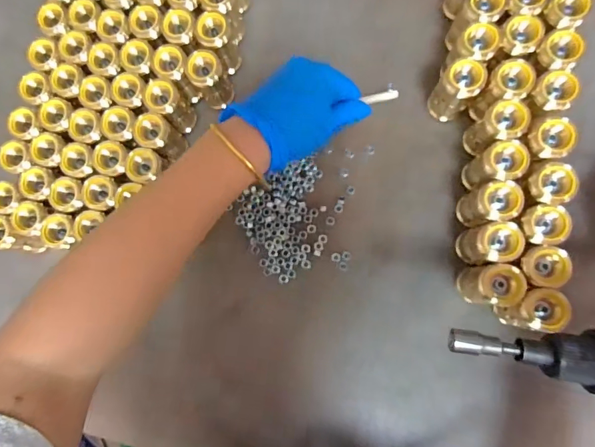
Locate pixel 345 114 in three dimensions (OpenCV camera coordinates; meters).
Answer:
(0.040, -0.092, 0.362)

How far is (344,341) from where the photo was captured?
38.7 centimetres

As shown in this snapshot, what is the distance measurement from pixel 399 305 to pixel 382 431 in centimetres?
10.7

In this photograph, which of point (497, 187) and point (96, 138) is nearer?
point (497, 187)

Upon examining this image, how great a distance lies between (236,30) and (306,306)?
0.906 feet

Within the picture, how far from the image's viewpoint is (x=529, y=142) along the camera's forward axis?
34.7cm

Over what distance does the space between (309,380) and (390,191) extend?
18.7 cm

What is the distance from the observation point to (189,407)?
1.244 feet

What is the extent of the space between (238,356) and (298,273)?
94 millimetres

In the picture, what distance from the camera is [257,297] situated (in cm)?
39.2

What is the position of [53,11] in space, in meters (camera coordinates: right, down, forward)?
(-0.228, -0.198, 0.377)

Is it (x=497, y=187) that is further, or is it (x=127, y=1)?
(x=127, y=1)

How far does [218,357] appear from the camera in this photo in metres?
0.385

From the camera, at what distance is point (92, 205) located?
368 mm

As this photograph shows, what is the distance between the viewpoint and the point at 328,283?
394 mm

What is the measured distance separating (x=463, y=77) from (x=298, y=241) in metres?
0.194

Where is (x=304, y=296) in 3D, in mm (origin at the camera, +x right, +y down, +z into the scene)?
(5, 68, 393)

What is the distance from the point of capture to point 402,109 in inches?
15.44

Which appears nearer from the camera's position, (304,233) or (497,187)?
(497,187)

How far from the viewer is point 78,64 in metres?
0.372

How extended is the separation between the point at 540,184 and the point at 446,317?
0.428 ft
